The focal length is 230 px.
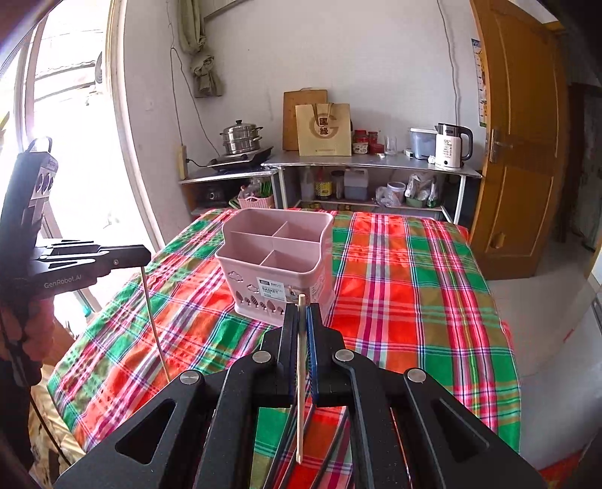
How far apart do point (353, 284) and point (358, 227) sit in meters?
0.208

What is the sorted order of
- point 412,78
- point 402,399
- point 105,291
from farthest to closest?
point 105,291
point 412,78
point 402,399

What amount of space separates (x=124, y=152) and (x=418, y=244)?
1.523 meters

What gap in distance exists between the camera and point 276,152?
4.963 feet

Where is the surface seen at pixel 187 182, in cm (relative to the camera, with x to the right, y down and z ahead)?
(-74.1, -46.3, 137.1)

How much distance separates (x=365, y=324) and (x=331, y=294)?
0.075 meters

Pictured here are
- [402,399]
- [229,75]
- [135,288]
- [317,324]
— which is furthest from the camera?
[229,75]

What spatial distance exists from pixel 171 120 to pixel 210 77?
488 millimetres

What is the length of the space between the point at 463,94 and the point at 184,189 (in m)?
2.054

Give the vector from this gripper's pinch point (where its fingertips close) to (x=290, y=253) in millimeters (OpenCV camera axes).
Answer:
(-12, -35, 174)

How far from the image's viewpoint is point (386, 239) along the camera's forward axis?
1.616 feet

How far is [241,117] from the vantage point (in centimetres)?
150.0

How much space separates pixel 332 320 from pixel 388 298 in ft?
0.324

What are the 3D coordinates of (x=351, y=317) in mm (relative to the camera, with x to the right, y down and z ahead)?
(77, 95, 325)

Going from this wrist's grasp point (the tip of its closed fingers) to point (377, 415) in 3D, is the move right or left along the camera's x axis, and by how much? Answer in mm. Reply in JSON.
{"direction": "right", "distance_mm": 20}

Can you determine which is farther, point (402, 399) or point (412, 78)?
point (412, 78)

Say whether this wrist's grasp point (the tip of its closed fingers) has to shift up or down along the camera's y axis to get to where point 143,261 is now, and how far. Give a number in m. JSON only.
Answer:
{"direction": "up", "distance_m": 0.028}

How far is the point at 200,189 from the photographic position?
5.067 feet

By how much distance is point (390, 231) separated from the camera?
519 mm

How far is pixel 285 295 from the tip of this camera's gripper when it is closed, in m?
0.160

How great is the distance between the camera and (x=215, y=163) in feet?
4.262

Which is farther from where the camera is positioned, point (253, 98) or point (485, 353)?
point (253, 98)

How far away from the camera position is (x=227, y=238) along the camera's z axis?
32.7cm

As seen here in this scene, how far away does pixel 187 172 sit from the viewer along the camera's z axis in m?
1.411

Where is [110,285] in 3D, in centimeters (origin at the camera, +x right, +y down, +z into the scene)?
(-158.4, 28.1, 145.6)

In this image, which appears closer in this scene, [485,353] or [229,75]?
[485,353]

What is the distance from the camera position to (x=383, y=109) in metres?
1.230
